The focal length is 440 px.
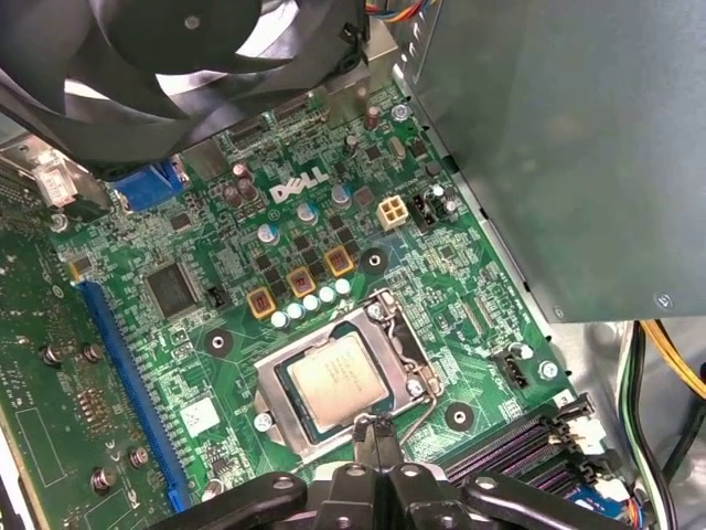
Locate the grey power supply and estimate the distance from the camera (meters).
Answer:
[552, 145], 0.141 meters

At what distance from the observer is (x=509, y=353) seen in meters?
0.182

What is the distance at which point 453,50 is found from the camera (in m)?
0.166

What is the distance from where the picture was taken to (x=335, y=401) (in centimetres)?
17.9

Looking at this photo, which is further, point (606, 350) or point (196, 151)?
point (606, 350)

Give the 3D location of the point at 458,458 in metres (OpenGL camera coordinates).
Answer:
(0.044, -0.079, -0.182)

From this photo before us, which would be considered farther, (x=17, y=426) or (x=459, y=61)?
(x=459, y=61)

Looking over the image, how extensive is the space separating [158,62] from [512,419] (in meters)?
0.183

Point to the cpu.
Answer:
(337,381)

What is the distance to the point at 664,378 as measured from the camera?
20.1 centimetres

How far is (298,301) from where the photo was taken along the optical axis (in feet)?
0.620

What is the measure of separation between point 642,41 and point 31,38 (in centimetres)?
13.6

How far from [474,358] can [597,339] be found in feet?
0.204

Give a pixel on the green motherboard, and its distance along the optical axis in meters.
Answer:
(200, 343), 0.187 meters

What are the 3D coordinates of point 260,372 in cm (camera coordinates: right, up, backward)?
(-3.8, -4.2, -18.1)

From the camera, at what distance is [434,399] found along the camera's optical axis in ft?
0.612

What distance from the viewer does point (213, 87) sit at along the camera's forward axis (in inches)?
5.77

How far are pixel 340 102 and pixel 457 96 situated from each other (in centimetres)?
5.0

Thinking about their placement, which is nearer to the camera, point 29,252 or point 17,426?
point 17,426

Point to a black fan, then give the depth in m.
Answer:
[167, 56], 0.107 m

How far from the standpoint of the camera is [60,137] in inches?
4.54
